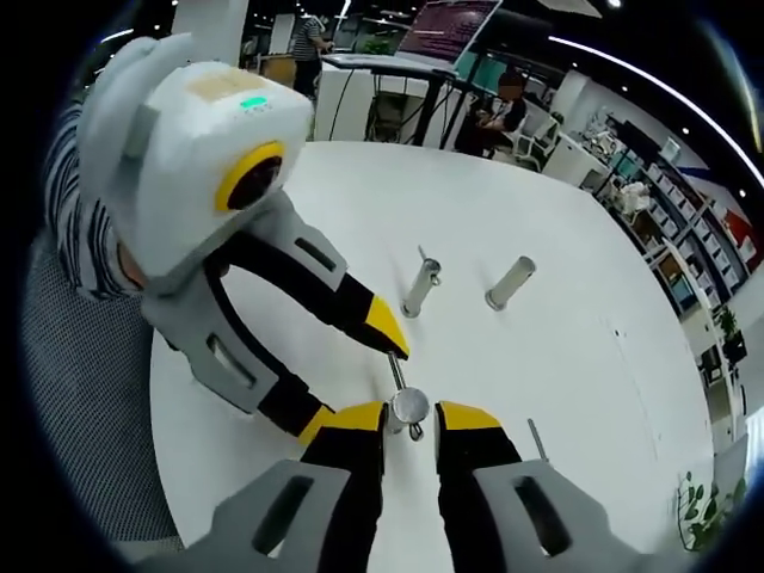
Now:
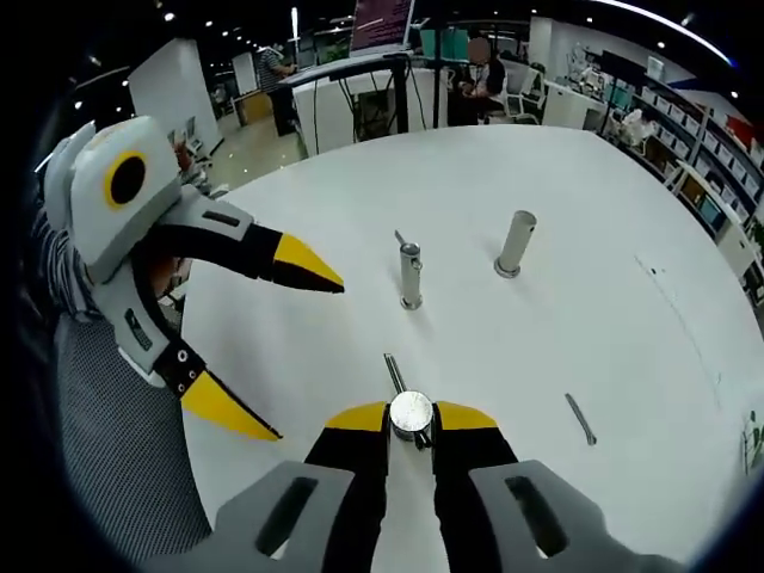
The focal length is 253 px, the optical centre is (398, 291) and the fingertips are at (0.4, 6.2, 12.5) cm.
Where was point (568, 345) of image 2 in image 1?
[536, 379]
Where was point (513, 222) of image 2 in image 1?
[515, 265]
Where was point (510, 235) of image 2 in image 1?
[508, 274]
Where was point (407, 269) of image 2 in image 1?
[423, 282]
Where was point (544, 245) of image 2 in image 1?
[533, 290]
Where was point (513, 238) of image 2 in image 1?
[510, 278]
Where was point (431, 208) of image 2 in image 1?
[441, 228]
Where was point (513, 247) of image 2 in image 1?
[508, 285]
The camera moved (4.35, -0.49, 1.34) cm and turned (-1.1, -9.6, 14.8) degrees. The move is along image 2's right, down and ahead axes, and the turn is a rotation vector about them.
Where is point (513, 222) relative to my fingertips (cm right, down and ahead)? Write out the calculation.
Same point in image 1: (515, 265)
Lens distortion: small
With the camera's turn undone = (515, 265) rotated by (1.1, 9.6, -14.8) degrees = (559, 220)
Parallax in x = 559 − 513 = 46 px
Pixels from centre = 559 − 398 = 161 px
Depth = (focal length × move right − pixels from centre × move ahead) / parallax = (253 × 4.35 − 161 × 1.34) / 46 = (1100.55 − 215.74) / 46 = 884.81 / 46 = 19.2 cm
Right of the camera ≈ 9.8 cm
Down from the camera ≈ -5.8 cm
Offset = (right, down, depth) − fingertips = (9.8, -5.8, 19.2) − (0.4, 6.2, 12.5) = (9.4, -12.0, 6.7) cm
Is that point where the fingertips would close? no
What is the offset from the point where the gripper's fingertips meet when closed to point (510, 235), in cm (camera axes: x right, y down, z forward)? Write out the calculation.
Same point in image 1: (508, 274)
Lens distortion: small
With the camera's turn undone = (508, 274) rotated by (1.1, 9.6, -14.8) degrees = (553, 231)
Parallax in x = 553 − 510 = 43 px
Pixels from centre = 553 − 398 = 155 px
Depth = (focal length × move right − pixels from centre × move ahead) / parallax = (253 × 4.35 − 155 × 1.34) / 43 = (1100.55 − 207.7) / 43 = 892.85 / 43 = 20.8 cm
Right of the camera ≈ 10.0 cm
Down from the camera ≈ -5.0 cm
Offset = (right, down, depth) − fingertips = (10.0, -5.0, 20.8) − (0.4, 6.2, 12.5) = (9.6, -11.2, 8.3) cm
Is that point where the fingertips would close? no
